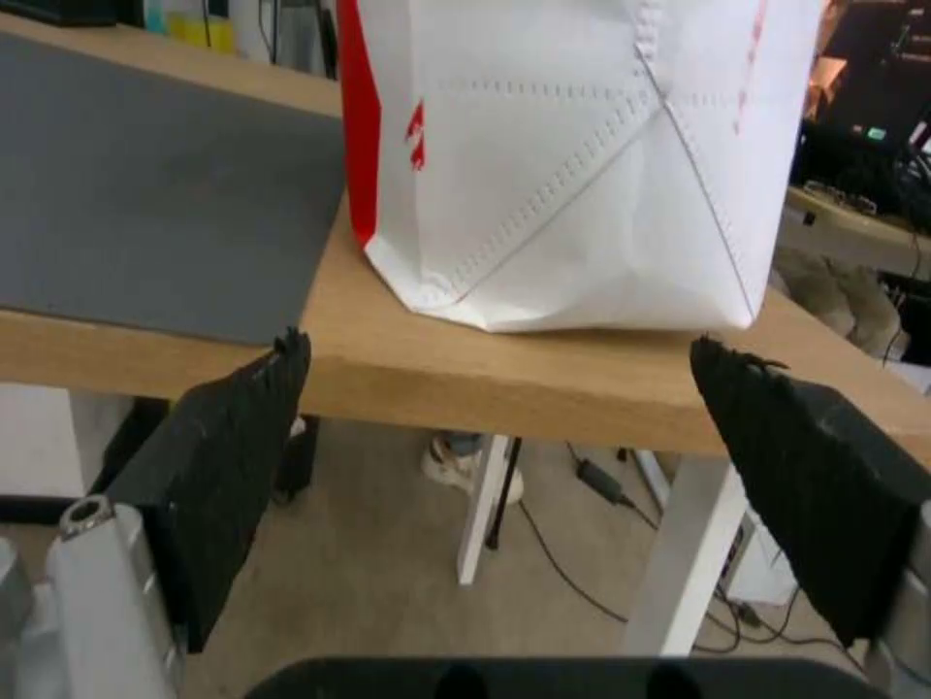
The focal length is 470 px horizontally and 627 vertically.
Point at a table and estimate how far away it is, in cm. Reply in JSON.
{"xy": [543, 388], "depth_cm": 19.4}
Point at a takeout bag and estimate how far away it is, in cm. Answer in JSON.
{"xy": [582, 165], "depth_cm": 20.4}
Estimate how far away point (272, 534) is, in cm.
105.9
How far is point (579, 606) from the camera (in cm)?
114.5
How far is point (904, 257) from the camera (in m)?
1.022
